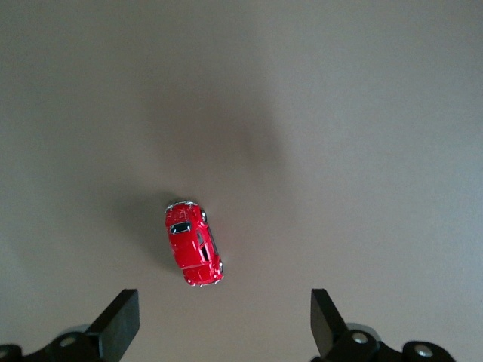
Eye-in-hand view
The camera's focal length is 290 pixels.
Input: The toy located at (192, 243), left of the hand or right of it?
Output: left
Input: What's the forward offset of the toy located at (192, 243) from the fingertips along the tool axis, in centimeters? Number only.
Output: 16.1
